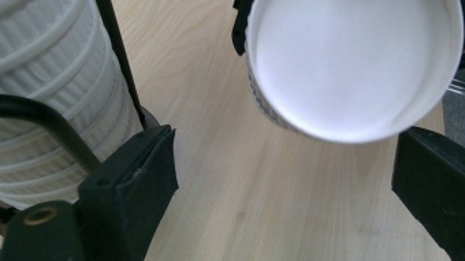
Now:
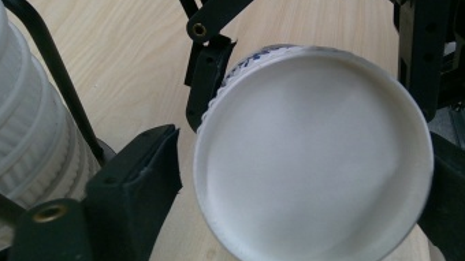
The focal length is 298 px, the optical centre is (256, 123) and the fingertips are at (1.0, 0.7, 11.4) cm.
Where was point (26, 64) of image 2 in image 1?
[95, 29]
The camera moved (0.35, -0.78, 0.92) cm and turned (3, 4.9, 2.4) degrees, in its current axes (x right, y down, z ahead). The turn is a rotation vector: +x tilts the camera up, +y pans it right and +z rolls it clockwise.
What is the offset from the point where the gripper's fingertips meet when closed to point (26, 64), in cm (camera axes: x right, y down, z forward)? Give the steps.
Match in image 1: (95, 29)
Lens distortion: small
Corrected for the turn = (95, 29) rotated by (-3, -4.9, -2.4) degrees = (59, 49)
Parallax in x = 59 − 26 = 33 px
Pixels from centre = 59 − 256 = -197 px
Depth = (focal length × move right − pixels from centre × move ahead) ÷ parallax = (298 × 0.35 − (-197) × 0.92) ÷ 33 = (104.3 − (-181.24)) ÷ 33 = 285.54 ÷ 33 = 8.7 cm
Right of the camera = (x − centre x) × depth ÷ focal length = (26 − 256) × 8.7 ÷ 298 = -6.7 cm
Down from the camera = (y − centre y) × depth ÷ focal length = (64 − 123) × 8.7 ÷ 298 = -1.7 cm
Offset = (right, down, depth) − fingertips = (-6.7, -1.7, 8.7) − (1.0, 0.7, 11.4) = (-7.7, -2.4, -2.7) cm
Between the fingers? no
